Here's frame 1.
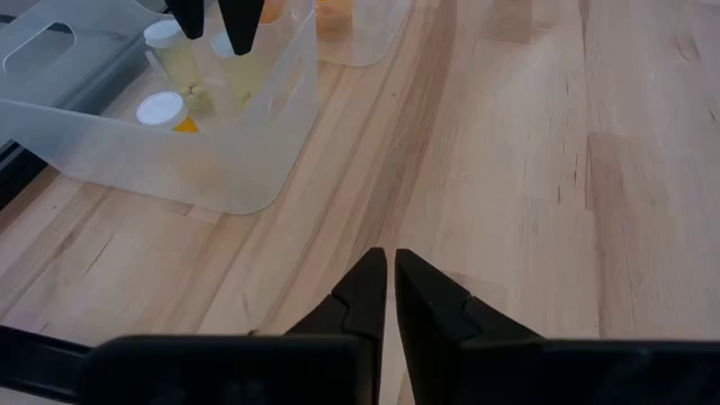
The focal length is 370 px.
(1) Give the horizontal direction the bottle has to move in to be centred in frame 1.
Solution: right
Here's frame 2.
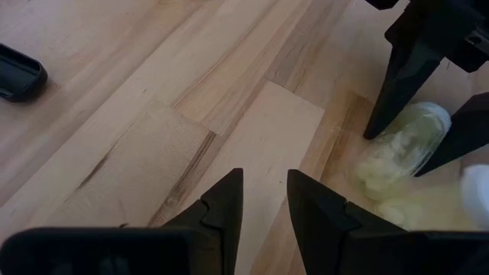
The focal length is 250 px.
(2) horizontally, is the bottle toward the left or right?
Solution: right
